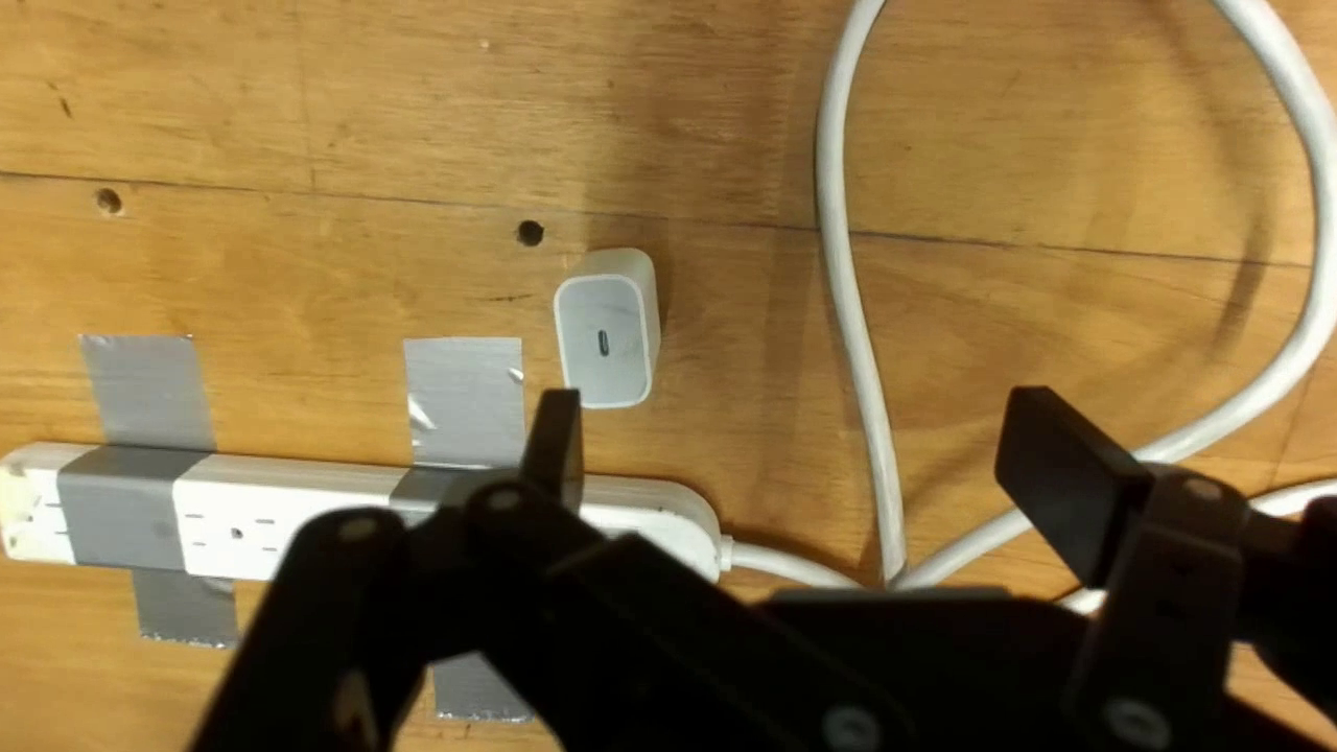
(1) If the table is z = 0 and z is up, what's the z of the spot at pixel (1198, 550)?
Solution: 18.5 cm
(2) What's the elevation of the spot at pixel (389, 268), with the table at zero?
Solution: 0.0 cm
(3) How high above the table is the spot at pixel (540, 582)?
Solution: 19.3 cm
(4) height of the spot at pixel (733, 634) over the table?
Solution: 20.5 cm
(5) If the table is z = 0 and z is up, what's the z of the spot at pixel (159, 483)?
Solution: 2.2 cm
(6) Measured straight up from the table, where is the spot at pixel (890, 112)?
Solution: 0.0 cm
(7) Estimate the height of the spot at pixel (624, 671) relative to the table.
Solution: 20.4 cm
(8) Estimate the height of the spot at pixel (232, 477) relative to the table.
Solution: 1.7 cm
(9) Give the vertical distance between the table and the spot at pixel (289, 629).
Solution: 20.4 cm
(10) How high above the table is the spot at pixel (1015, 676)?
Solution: 20.2 cm
